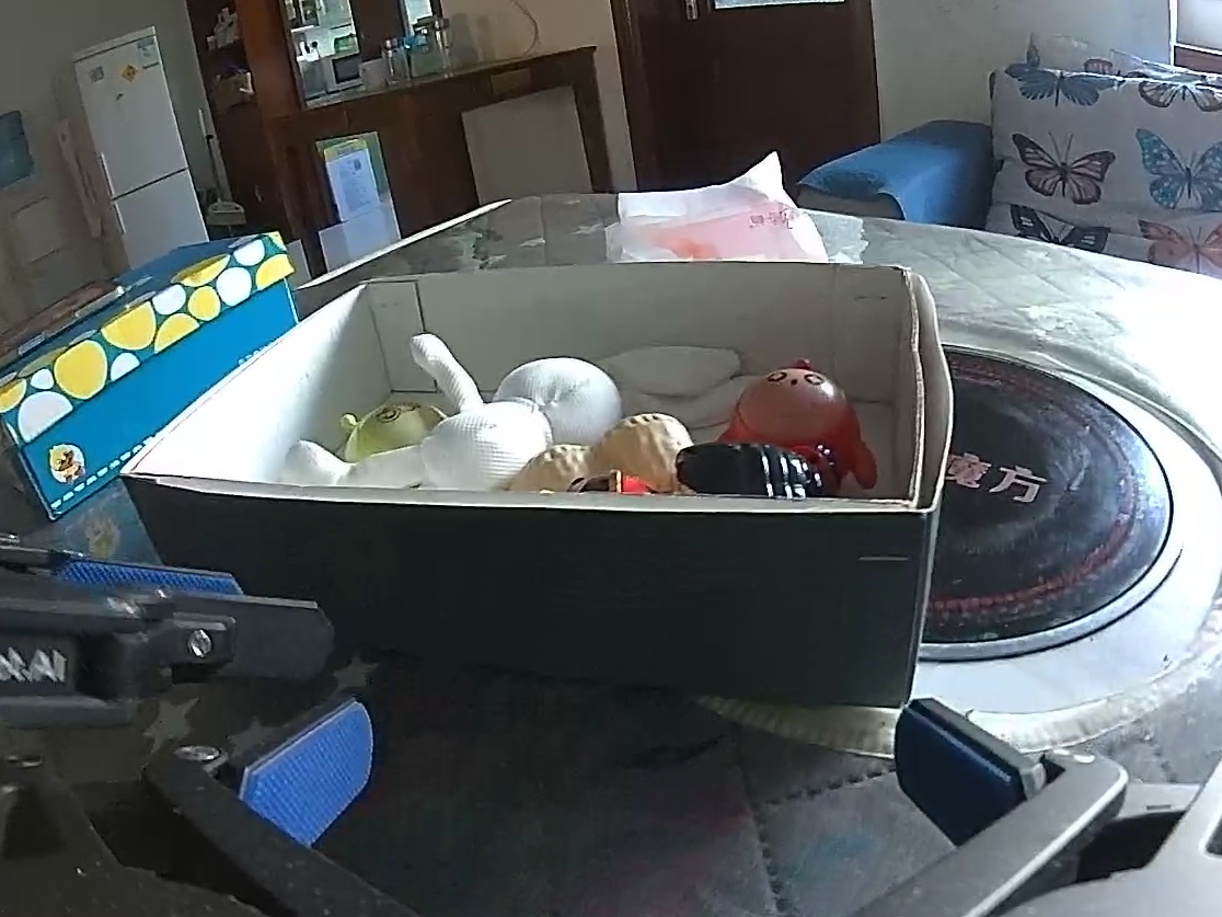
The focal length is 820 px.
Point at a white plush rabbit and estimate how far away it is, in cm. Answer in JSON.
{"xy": [514, 417], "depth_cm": 29.8}
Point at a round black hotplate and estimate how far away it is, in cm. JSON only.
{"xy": [1050, 505], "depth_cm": 30.0}
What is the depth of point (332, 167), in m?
3.97
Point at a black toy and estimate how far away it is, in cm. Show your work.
Pixel: (760, 472)
Opposite edges: (675, 467), (819, 473)
Apparent size = √((819 − 675)² + (473 − 467)²) = 144 px
Real size ≈ 4.3 cm
Distance = focal length × real size / apparent size = 820 × 4.3 / 144 = 24.5 cm
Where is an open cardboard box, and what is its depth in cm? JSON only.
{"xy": [546, 583], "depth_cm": 21.6}
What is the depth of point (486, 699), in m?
0.25
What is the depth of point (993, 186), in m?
1.47
